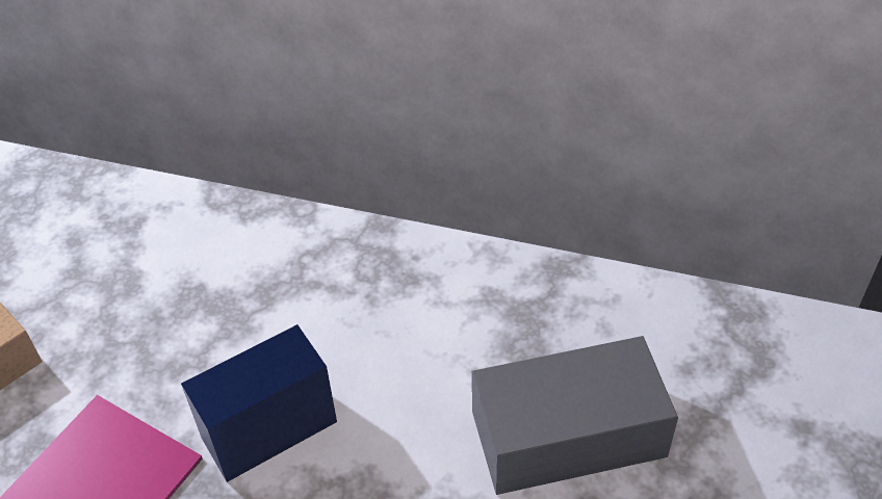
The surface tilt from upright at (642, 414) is 90 deg.
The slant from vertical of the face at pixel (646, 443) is 0 deg.
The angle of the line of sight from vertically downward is 40 deg.
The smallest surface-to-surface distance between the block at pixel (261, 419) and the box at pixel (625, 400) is 99 millimetres.
